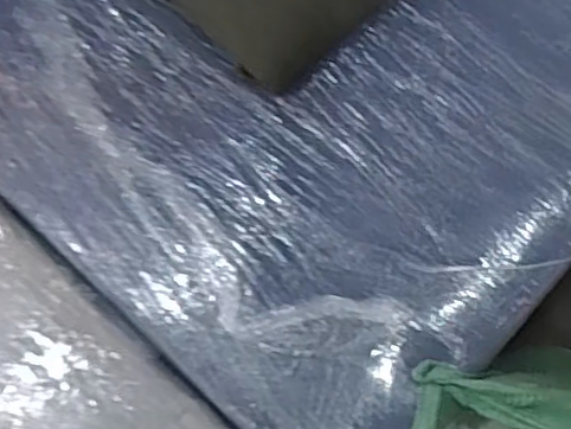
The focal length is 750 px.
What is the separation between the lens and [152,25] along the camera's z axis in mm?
769

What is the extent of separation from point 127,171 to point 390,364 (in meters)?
0.303

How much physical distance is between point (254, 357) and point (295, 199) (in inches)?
5.72

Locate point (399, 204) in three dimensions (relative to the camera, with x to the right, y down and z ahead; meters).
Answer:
(0.104, -0.009, 0.664)

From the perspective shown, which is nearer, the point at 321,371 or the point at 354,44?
the point at 321,371

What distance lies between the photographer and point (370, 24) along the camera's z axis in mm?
726

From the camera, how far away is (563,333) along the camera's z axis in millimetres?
1362

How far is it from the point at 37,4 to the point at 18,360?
361 mm

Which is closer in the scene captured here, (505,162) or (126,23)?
(505,162)

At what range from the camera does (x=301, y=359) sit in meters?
0.633

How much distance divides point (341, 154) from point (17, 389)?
34.6 cm

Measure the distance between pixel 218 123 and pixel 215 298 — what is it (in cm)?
16.8

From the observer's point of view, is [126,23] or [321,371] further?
[126,23]

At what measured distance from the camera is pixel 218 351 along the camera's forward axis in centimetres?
65.5

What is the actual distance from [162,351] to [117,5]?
351 mm

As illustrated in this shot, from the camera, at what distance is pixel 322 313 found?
0.641 meters

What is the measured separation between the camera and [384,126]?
2.271 ft

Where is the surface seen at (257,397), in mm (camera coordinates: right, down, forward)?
(-21, 153, 632)

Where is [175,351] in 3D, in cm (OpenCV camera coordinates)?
(-9.1, 11.9, 66.7)

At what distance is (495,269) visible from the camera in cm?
62.9

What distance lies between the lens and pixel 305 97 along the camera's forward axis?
0.719 meters
